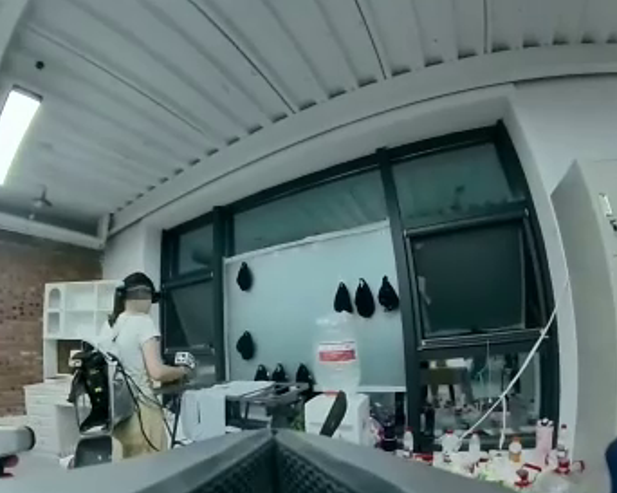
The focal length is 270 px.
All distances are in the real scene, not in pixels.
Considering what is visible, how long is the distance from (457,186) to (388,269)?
85.0cm

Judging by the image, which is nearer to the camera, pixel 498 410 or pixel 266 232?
pixel 498 410

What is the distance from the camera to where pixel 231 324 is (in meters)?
2.471

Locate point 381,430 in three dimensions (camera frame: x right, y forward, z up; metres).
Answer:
(0.499, 1.487, -1.156)

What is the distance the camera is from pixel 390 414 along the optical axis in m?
1.774

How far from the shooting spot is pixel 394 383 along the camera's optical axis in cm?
174.0

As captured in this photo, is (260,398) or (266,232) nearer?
(260,398)

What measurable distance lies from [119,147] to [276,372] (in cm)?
246.2

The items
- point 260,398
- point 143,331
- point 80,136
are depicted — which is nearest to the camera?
point 143,331

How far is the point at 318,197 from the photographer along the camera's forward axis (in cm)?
248.1

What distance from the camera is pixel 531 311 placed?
1591 millimetres

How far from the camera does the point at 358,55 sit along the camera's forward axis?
5.614ft

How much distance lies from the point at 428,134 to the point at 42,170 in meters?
3.575

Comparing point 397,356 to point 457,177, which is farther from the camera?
point 457,177

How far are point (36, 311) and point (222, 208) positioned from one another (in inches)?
104.35

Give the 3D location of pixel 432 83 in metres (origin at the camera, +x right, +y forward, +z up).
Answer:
(0.868, 1.783, 1.155)

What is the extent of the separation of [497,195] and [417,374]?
142.9 centimetres

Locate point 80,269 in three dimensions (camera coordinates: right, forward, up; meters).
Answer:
(-3.063, 2.974, -0.202)

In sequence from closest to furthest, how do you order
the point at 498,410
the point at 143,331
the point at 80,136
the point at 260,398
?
the point at 143,331 → the point at 260,398 → the point at 498,410 → the point at 80,136

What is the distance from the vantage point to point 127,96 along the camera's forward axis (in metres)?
1.690

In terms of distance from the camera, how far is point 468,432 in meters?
1.303

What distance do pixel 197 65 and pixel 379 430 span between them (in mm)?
2667

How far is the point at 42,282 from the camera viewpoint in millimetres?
2487
